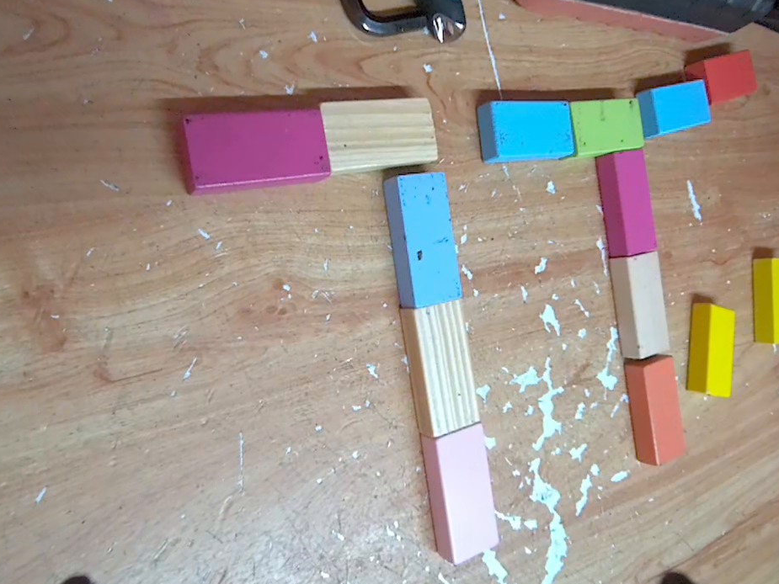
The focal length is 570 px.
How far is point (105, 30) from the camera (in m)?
0.223
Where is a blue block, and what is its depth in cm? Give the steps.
Position in the image: (413, 193)
Edges: (391, 244), (453, 235)
Span in pixels = sqrt((453 - 391)^2 + (244 - 235)^2) = 63 px
Actual span ≈ 3.1 cm
Depth = focal length * actual span / span in pixels = 570 * 3.1 / 63 = 28.0 cm
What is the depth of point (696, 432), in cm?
39.1
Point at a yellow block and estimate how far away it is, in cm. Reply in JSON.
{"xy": [712, 319], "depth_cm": 38.2}
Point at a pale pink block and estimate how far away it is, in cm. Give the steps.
Position in the image: (453, 456)
Edges: (452, 432), (470, 558)
Span in pixels = sqrt((470 - 452)^2 + (558 - 432)^2) = 127 px
Actual span ≈ 6.1 cm
Depth = focal length * actual span / span in pixels = 570 * 6.1 / 127 = 27.4 cm
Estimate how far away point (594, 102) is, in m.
0.336
